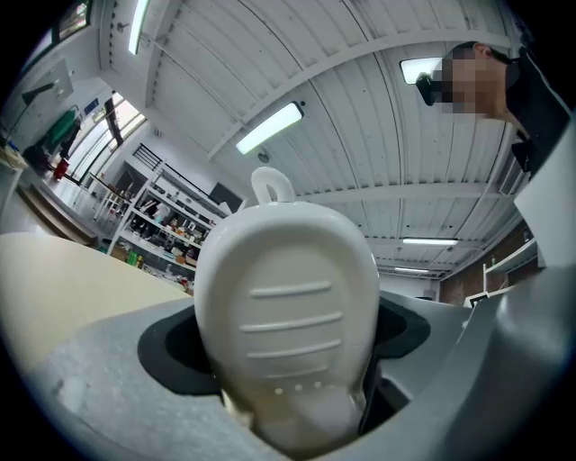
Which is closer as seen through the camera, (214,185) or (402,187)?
(402,187)

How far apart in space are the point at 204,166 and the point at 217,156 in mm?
351

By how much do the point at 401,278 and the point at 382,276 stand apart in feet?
2.477

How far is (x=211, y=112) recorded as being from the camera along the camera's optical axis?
1.601m

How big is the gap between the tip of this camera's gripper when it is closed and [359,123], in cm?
189.0

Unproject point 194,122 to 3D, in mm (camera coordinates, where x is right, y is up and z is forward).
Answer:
(-1721, 1895, 1816)

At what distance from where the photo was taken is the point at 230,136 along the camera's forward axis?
1.813 m

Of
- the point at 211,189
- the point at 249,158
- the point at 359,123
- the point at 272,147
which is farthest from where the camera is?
the point at 211,189

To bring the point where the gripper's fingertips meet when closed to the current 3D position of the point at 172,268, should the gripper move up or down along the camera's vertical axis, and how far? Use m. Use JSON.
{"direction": "down", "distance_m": 0.777}

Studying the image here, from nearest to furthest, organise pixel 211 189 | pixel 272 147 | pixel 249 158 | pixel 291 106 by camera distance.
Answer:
1. pixel 291 106
2. pixel 272 147
3. pixel 249 158
4. pixel 211 189

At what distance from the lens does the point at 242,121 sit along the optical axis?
4.966 ft

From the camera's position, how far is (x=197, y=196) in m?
2.360

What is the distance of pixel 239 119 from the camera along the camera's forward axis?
59.10 inches

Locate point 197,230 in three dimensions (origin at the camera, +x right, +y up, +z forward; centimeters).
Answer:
(-177.2, -8.3, 233.6)

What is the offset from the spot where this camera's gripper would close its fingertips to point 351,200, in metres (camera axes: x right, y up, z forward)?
(1.081, 0.517, 2.133)

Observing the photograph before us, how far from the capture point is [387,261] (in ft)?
13.885

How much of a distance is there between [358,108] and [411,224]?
8.515ft

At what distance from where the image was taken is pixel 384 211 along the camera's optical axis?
239.8 centimetres

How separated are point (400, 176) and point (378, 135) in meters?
0.761

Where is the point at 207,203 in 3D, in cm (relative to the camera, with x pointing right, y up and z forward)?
(-169.0, 47.0, 254.1)

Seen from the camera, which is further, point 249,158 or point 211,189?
point 211,189

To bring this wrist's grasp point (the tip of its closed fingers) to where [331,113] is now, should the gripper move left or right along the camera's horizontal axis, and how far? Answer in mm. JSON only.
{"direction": "right", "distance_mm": 485}

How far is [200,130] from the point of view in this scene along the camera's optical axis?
6.451 feet

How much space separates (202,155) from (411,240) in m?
4.741

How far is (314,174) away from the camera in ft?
7.480

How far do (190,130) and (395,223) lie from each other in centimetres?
473.3

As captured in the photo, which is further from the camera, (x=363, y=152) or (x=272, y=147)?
(x=272, y=147)
